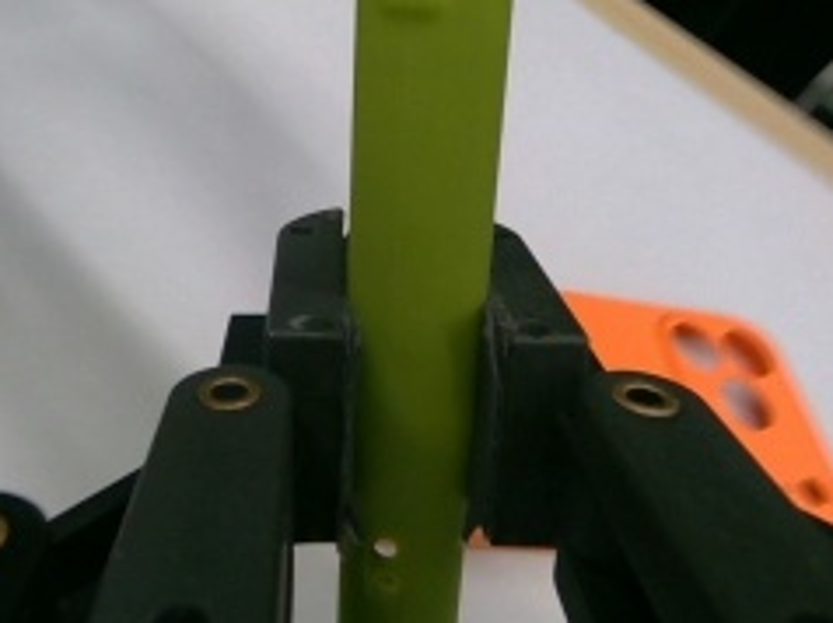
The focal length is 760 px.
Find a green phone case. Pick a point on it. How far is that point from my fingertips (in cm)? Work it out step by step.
Where the fingertips would meet: at (378, 261), depth: about 11.2 cm
Green phone case: at (428, 180), depth: about 7.5 cm
Ahead = object depth - fingertip depth = 7.5 - 11.2 = -3.7 cm
Right of the fingertips: about 0.2 cm
Down from the fingertips: about -1.0 cm
Straight-line distance = sqrt(ahead^2 + right^2 + down^2) = sqrt((-3.7)^2 + 0.2^2 + (-1.0)^2) = 3.8 cm
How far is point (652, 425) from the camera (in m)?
0.06
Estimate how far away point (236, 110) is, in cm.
25.6
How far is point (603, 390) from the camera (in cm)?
6.9
